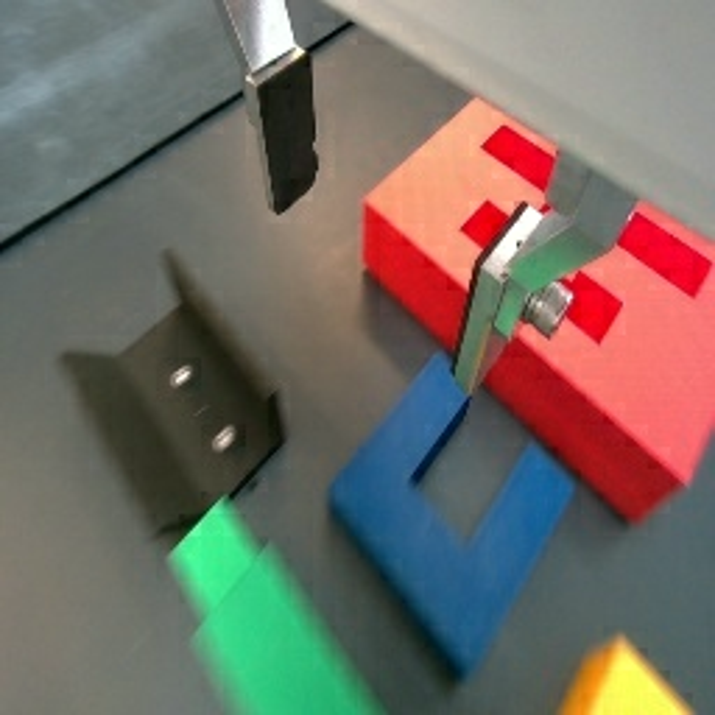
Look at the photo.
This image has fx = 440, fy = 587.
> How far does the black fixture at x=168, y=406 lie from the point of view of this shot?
29.2 cm.
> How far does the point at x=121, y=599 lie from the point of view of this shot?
24.6 cm.
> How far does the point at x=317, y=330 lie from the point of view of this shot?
32.7 cm.
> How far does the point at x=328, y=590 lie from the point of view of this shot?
24.8 cm.
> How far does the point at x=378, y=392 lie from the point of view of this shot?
30.4 cm.
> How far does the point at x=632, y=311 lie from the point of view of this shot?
26.7 cm.
